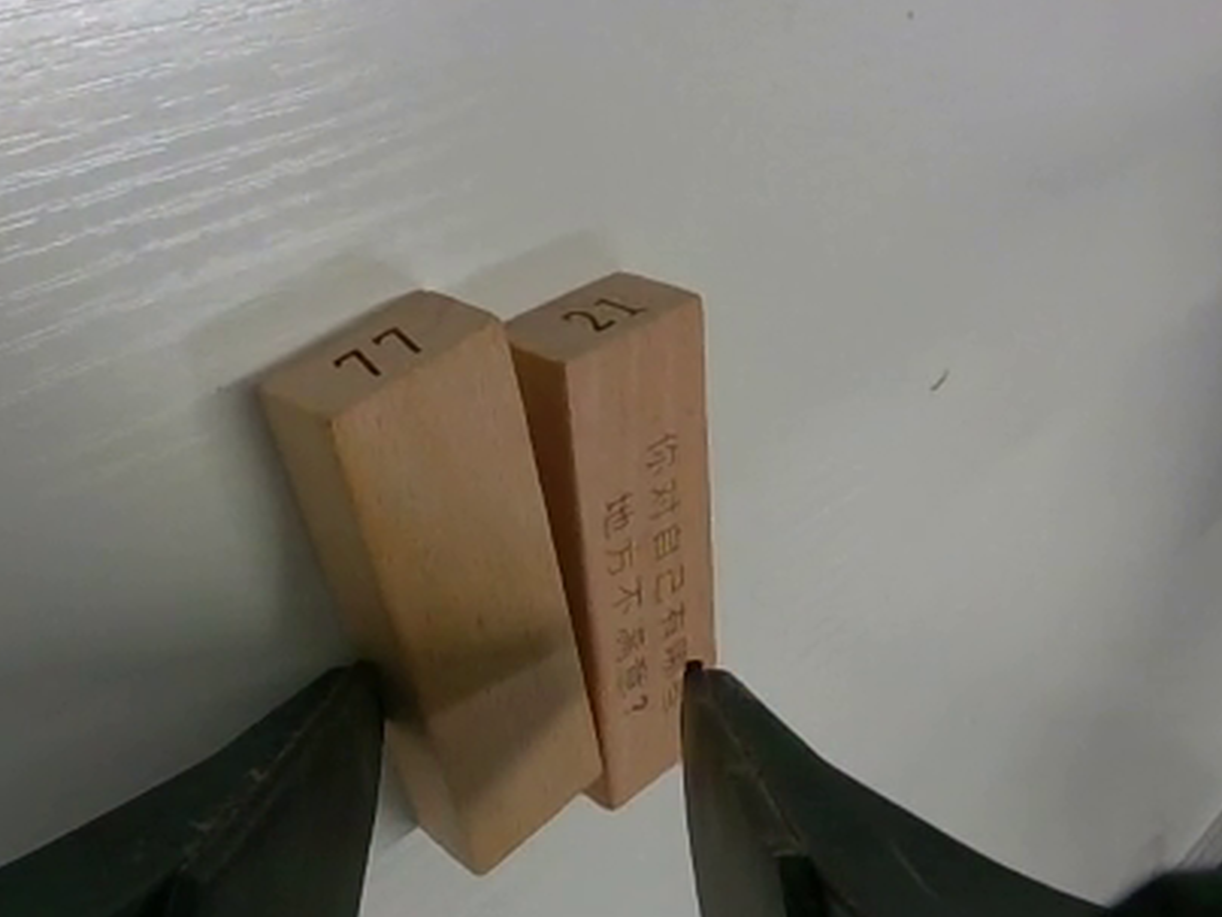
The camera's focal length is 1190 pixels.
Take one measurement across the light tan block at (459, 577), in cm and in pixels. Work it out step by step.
Real size ≈ 2.6 cm
Opposite edges: (346, 620), (553, 543)
Apparent size = √((553 - 346)² + (620 - 543)²) = 221 px
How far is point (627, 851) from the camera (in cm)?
20.9
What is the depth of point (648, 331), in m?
0.14
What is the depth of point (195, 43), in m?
0.11
